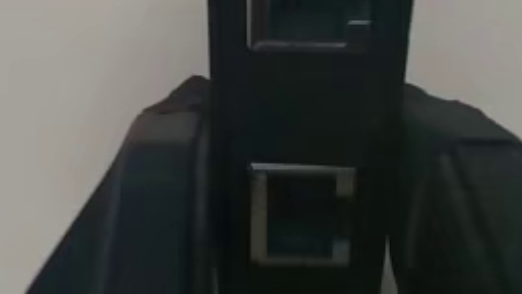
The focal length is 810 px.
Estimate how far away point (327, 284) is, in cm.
8.8
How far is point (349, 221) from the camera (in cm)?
8.6
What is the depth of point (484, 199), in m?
0.067
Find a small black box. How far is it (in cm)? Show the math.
Location: (315, 60)
Opposite edges: (209, 21), (408, 21)
Size in the image = 408 - 209 = 199 px
Physical size ≈ 2.0 cm
Distance = focal length * physical size / size in the image = 810 * 2.0 / 199 = 8.1 cm
